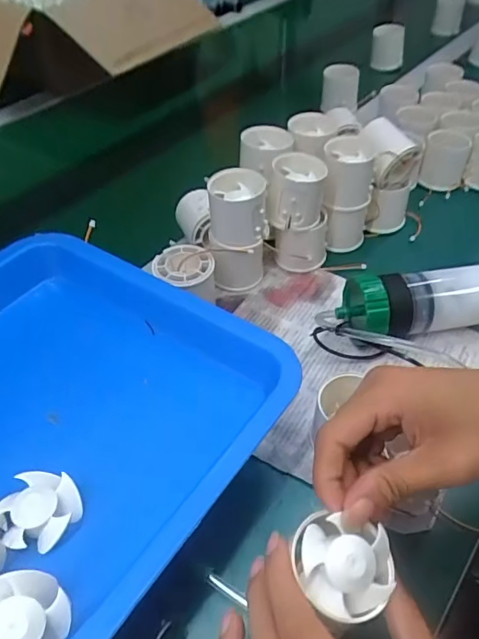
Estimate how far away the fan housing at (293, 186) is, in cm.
45.6
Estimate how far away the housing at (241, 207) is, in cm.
43.8
